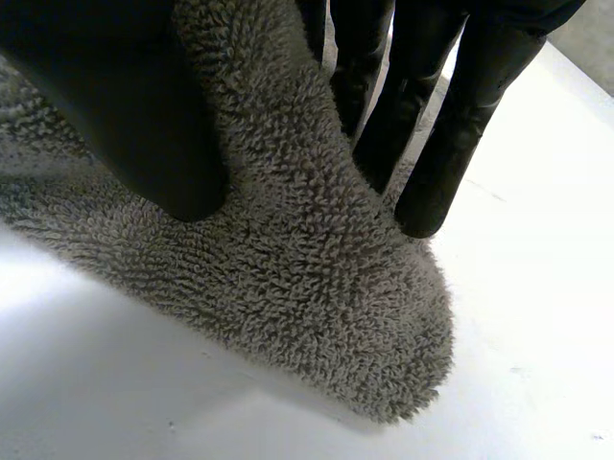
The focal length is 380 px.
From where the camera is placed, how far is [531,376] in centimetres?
16.9

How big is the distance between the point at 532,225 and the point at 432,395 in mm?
160

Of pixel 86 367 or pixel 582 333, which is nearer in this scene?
pixel 86 367

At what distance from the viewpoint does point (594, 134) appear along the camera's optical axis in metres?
0.408

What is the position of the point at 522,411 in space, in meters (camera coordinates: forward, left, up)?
(0.156, -0.091, -0.077)

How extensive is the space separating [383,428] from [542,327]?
0.116 meters

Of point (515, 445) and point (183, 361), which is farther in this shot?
point (515, 445)

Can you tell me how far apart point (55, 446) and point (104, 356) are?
0.023m

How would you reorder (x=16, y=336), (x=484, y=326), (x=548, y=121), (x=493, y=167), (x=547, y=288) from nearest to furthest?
(x=16, y=336), (x=484, y=326), (x=547, y=288), (x=493, y=167), (x=548, y=121)

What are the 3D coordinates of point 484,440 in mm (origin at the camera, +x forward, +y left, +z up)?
(141, -68, -81)

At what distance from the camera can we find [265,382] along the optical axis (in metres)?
0.121

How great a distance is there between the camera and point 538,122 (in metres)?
0.357

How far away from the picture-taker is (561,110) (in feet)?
1.341

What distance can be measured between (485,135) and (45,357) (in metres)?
0.304

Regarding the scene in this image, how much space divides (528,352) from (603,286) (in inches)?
4.21

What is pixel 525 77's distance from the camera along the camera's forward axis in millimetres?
423

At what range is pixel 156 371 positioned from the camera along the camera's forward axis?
0.112 m

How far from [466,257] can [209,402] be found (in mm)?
148

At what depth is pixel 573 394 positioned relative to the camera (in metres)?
0.174

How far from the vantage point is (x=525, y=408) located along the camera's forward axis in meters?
0.158

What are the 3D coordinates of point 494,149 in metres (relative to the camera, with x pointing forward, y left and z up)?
(0.285, -0.145, 0.059)

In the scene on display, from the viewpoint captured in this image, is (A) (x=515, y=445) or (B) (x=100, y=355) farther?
(A) (x=515, y=445)

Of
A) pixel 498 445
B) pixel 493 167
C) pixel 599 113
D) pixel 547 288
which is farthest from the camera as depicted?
pixel 599 113
